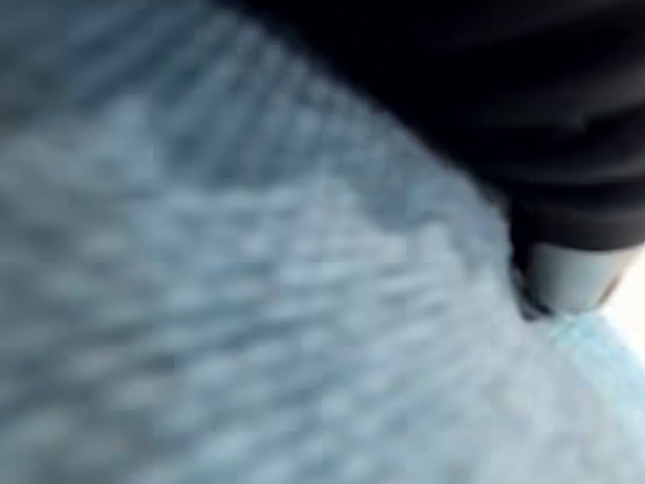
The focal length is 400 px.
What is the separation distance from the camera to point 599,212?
0.062 meters

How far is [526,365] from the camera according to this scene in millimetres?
96

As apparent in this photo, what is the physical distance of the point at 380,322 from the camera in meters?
0.074

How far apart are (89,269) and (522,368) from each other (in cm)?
9.3

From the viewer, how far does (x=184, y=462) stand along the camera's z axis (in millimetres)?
50

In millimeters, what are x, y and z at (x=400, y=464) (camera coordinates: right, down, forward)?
(13, 36, 63)

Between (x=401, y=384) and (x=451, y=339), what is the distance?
1.8 centimetres

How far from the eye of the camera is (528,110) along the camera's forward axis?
0.075 metres

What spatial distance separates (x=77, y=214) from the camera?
0.180ft

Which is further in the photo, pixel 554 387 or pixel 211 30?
pixel 554 387

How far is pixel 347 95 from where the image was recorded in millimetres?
64

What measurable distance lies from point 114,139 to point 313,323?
0.131 feet

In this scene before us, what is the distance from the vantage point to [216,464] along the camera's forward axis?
0.052 metres

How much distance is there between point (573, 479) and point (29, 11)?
122 millimetres

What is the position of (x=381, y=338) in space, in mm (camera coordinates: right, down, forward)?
(11, 18, 73)

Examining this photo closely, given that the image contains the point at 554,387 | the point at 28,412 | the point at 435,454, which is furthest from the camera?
the point at 554,387
